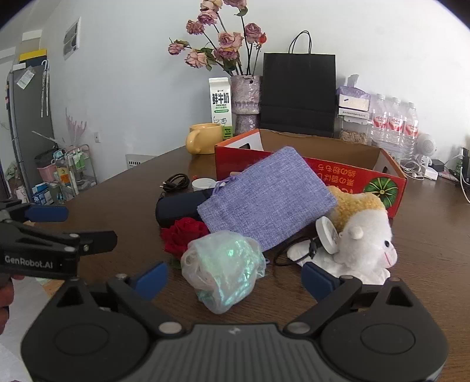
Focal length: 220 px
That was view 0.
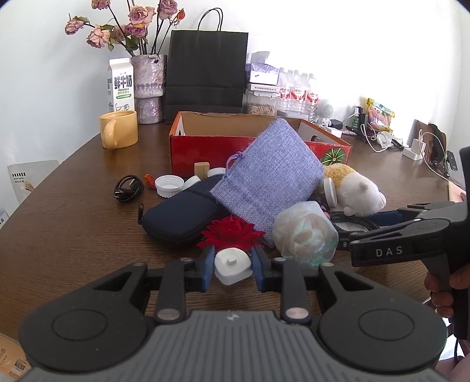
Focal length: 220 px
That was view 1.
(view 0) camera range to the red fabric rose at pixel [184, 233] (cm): 22
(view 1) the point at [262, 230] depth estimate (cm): 22
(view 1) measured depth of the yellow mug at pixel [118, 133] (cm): 44
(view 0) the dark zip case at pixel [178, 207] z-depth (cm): 27
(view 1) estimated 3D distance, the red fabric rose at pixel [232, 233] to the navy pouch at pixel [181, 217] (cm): 6
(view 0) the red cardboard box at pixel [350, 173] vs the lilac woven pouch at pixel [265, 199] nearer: lilac woven pouch
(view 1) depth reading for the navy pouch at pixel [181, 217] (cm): 22
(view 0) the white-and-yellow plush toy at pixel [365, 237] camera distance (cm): 17
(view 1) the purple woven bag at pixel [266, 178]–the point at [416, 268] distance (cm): 23
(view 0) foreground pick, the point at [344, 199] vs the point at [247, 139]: point at [344, 199]
